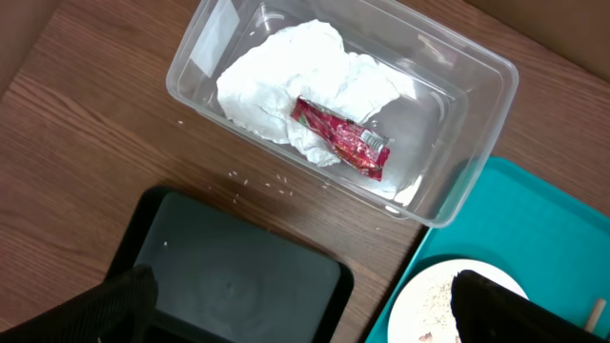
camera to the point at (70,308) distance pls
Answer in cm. 6.5cm
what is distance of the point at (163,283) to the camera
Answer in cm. 39.4cm
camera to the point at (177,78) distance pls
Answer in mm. 308mm
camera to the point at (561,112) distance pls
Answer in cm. 42.1cm
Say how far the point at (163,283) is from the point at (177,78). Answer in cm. 25.7cm
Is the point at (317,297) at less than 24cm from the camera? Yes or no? no
